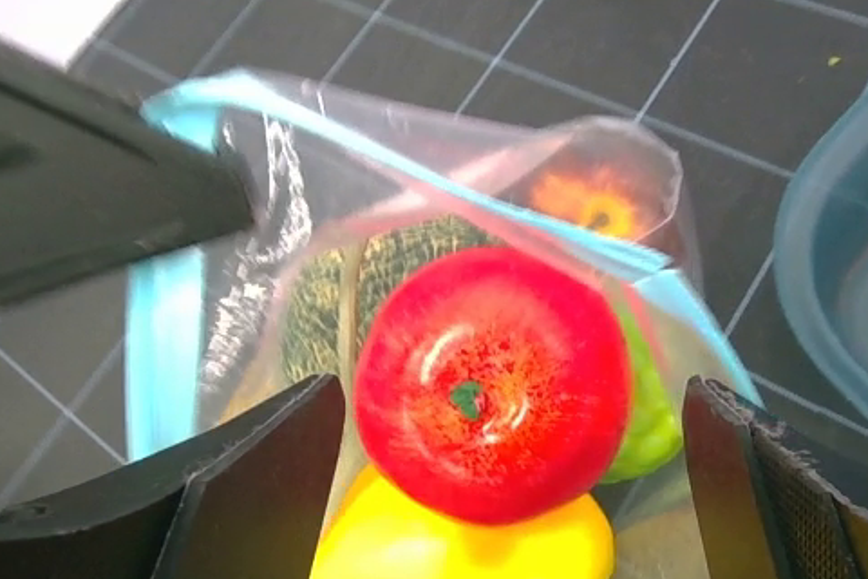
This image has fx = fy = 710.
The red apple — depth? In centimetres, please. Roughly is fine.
18

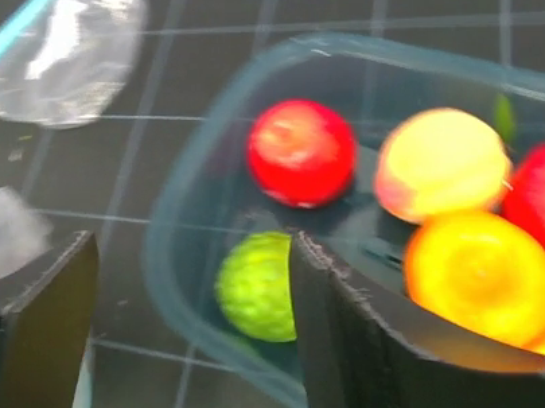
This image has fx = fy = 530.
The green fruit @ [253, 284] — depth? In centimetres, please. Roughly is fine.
34

